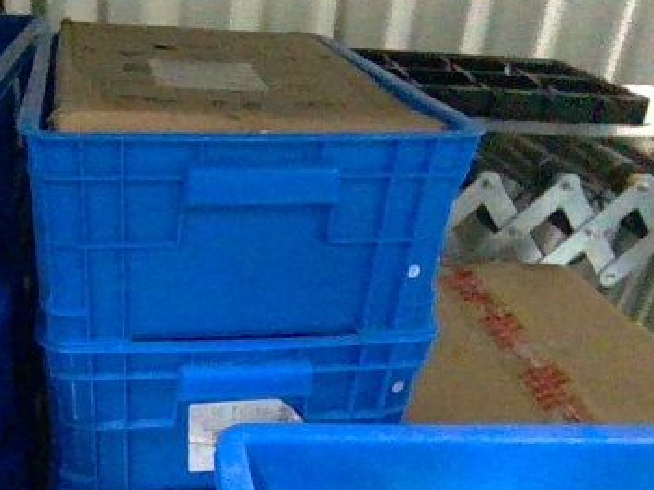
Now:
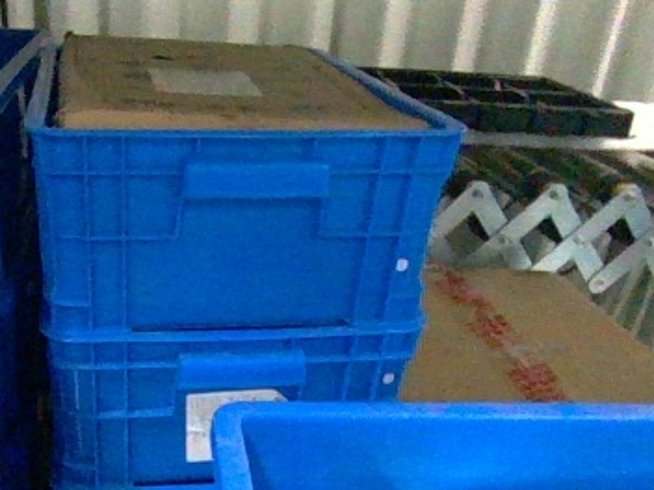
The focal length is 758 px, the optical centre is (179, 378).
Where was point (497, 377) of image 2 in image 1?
[506, 379]
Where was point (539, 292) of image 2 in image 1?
[549, 287]
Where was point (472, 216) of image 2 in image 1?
[482, 208]
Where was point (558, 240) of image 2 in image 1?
[569, 231]
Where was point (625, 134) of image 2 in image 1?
[639, 121]
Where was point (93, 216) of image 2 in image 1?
[91, 223]
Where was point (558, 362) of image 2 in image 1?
[569, 363]
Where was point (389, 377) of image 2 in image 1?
[398, 386]
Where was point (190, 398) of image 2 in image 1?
[192, 408]
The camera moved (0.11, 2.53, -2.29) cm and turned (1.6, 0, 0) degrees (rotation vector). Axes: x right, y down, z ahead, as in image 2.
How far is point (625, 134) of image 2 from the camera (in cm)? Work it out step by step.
Same point in image 1: (639, 121)
Lens distortion: small
With the camera's turn undone = (639, 121) rotated by (-1.6, 0, 0) degrees = (635, 144)
Disparity in x = 635 - 625 = 10 px
Pixels from centre = 635 - 179 = 456 px
Depth = (focal length * move right - pixels from centre * move ahead) / disparity = (758 * 0.11 - 456 * (-2.29)) / 10 = (83.38 - (-1044.24)) / 10 = 1127.62 / 10 = 112.8 cm
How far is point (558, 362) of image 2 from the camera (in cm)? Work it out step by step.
Same point in image 1: (569, 363)
Lens distortion: small
With the camera's turn undone = (569, 363) rotated by (-1.6, 0, 0) degrees = (569, 384)
Disparity in y = 384 - 362 = 22 px
Pixels from centre = 384 - 378 = 6 px
Depth = (focal length * move down - pixels from centre * move ahead) / disparity = (758 * 2.53 - 6 * (-2.29)) / 22 = (1917.74 - (-13.74)) / 22 = 1931.48 / 22 = 87.8 cm
